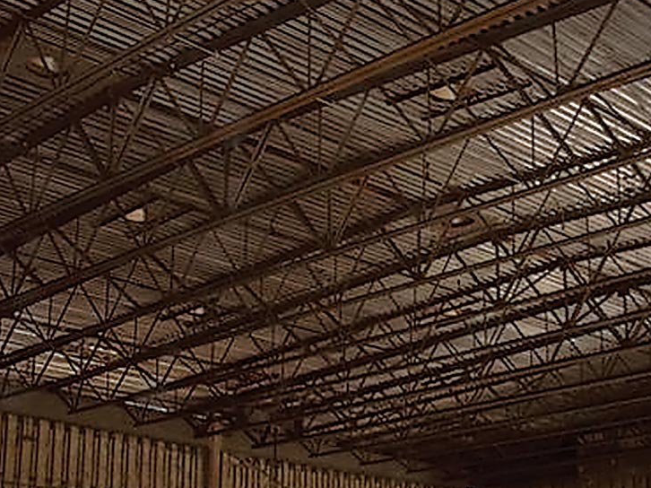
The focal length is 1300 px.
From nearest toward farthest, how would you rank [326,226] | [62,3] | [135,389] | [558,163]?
[62,3] → [558,163] → [326,226] → [135,389]

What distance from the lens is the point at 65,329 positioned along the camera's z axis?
36.8 meters

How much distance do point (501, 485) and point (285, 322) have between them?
2187 cm

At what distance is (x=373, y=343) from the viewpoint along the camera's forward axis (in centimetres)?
3825

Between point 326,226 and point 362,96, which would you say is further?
point 326,226

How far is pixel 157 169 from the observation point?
2252cm

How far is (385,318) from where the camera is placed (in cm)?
3448

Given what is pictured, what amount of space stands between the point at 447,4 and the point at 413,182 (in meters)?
6.95

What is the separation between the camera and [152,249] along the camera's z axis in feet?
87.2

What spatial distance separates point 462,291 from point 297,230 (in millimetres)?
5330

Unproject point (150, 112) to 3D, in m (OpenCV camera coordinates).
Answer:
(-3.20, -2.40, 23.67)

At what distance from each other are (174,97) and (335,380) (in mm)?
18450

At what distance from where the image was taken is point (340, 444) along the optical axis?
47494 mm

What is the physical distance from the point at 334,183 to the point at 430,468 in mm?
29987

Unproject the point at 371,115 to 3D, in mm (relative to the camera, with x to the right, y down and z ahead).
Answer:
(839, -2342, 23697)

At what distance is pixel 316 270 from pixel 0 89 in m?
12.0

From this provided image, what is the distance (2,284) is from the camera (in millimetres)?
30203

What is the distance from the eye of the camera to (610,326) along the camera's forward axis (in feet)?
111

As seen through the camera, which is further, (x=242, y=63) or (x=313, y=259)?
(x=313, y=259)

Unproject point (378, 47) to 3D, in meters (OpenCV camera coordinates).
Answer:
(0.88, -3.22, 21.42)

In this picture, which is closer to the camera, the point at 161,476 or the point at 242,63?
the point at 242,63

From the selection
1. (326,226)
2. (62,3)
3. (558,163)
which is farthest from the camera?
(326,226)

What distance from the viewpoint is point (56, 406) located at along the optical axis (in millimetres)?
40430
